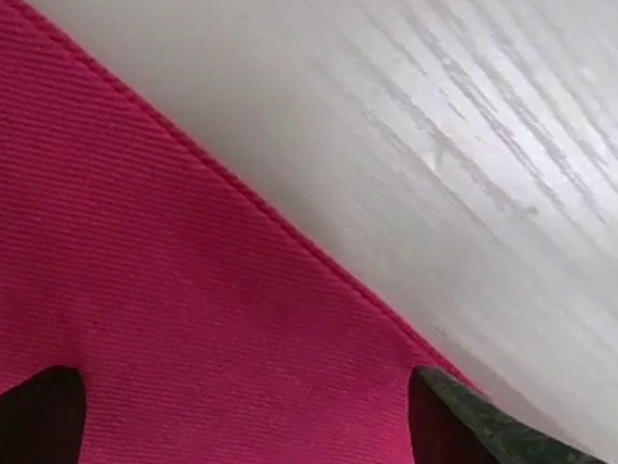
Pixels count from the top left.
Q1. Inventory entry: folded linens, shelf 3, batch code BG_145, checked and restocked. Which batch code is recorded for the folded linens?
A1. BG_145

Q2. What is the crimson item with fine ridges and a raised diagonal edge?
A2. It is a piece of fabric with a finished edge.

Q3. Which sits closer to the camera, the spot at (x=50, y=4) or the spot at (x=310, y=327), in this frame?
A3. spot at (x=50, y=4)

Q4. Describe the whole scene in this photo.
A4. A crimson, finely ribbed cloth fills the lower left, its edge running diagonally across a pale surface with grey grain-like streaks. Two dark gripper fingers reach in at the bottom corners.

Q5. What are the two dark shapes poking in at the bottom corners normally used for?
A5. Gripping and picking up objects

